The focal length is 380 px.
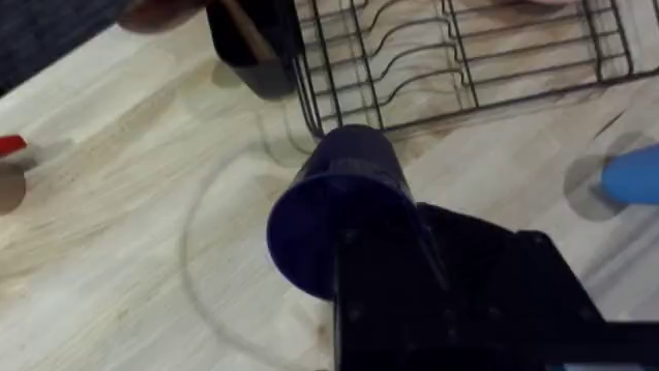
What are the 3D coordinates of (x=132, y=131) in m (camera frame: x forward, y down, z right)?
(0.406, -0.059, -0.212)

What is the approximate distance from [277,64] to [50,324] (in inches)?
13.86

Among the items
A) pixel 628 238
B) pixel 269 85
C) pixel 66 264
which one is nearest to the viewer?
pixel 269 85

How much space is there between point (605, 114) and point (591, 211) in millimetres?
116

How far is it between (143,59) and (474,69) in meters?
0.372

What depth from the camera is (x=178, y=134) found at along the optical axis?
16.10 inches

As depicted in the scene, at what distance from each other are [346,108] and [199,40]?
0.179 m

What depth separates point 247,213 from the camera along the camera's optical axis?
0.407 metres

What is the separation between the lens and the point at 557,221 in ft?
1.410

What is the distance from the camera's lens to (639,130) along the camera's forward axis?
17.56 inches

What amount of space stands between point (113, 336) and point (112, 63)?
11.39 inches

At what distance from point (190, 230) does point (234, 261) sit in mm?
57

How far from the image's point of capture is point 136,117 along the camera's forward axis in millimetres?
407

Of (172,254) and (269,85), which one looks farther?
(172,254)

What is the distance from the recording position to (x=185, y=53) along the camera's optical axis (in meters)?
0.417

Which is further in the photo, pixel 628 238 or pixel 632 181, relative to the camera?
pixel 628 238

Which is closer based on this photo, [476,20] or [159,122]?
[159,122]

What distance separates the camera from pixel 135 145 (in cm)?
40.5

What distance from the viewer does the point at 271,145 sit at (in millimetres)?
415

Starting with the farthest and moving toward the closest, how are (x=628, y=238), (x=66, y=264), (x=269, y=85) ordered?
(x=628, y=238), (x=66, y=264), (x=269, y=85)

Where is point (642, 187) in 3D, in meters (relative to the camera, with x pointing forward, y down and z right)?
(0.384, 0.002, 0.318)

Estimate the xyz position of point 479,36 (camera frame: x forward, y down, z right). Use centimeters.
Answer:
(44.0, -17.2, 17.4)

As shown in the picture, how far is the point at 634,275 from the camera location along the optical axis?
0.431 m
